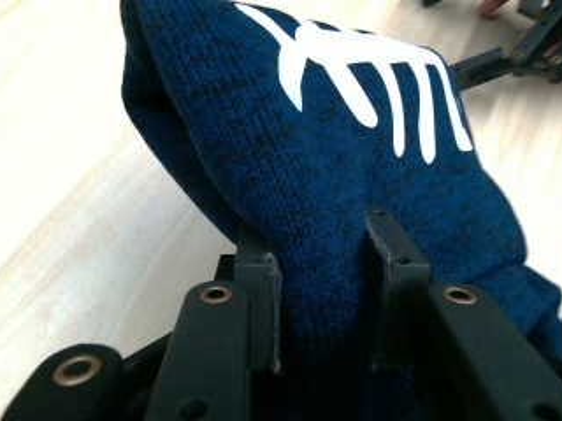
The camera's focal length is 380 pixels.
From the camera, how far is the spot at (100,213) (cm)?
About 20.5 cm from the camera.

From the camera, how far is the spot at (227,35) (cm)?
About 8.7 cm from the camera.

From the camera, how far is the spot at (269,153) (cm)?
About 8.4 cm from the camera.

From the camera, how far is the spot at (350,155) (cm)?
About 10.5 cm from the camera.

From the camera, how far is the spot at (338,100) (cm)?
About 11.8 cm from the camera.

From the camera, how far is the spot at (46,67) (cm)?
About 23.1 cm from the camera.

